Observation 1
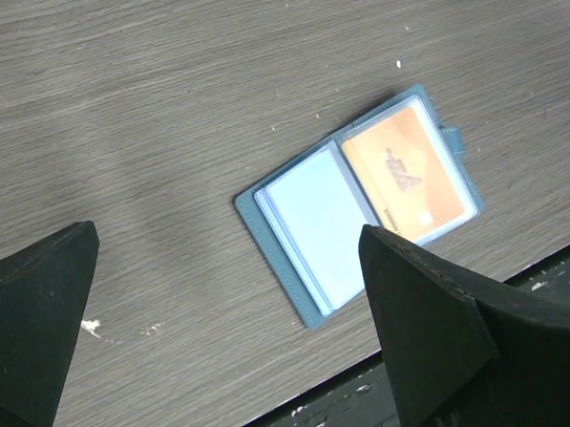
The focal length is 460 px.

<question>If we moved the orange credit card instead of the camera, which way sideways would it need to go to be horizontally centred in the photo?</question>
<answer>Left.</answer>
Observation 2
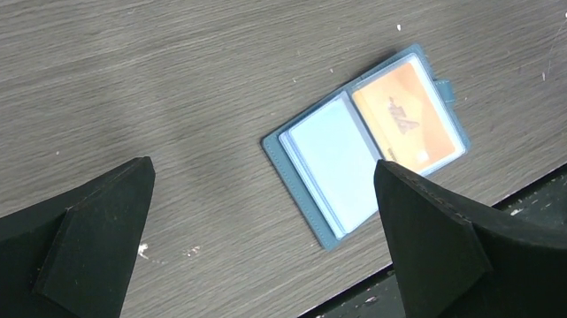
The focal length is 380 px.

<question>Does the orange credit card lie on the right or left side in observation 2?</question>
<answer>Right.</answer>
